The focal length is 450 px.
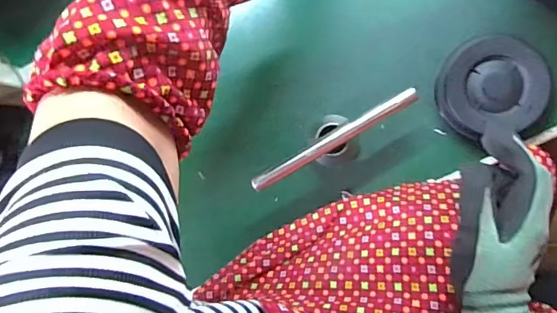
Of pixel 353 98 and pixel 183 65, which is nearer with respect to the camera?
pixel 183 65

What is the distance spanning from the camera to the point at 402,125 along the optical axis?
1.815 ft

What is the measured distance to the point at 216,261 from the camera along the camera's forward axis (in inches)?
22.67

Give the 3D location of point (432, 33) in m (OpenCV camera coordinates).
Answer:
(0.187, -0.148, 0.548)

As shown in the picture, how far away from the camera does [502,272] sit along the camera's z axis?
341 mm

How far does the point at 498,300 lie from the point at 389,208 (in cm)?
14.5

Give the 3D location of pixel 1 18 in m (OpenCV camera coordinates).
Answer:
(-0.399, -0.198, 0.653)

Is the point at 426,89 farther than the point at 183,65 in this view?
Yes

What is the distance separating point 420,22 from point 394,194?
22.1cm

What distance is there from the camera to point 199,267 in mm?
575

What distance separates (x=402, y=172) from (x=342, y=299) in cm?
19.1

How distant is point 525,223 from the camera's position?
35.0 centimetres

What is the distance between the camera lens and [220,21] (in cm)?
36.6

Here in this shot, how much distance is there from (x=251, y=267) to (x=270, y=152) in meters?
0.15

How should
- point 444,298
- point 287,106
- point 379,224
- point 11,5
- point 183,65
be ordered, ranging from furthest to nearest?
point 11,5, point 287,106, point 379,224, point 444,298, point 183,65

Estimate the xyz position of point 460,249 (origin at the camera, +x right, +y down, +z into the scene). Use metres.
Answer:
(0.144, 0.074, 0.359)

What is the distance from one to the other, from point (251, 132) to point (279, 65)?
94 mm

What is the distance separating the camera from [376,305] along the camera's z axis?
1.362 ft

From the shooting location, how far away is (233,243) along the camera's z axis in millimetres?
579

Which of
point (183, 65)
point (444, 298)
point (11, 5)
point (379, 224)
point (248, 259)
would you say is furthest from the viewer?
point (11, 5)

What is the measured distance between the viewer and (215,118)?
579mm

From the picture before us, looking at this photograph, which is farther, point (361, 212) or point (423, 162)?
point (423, 162)
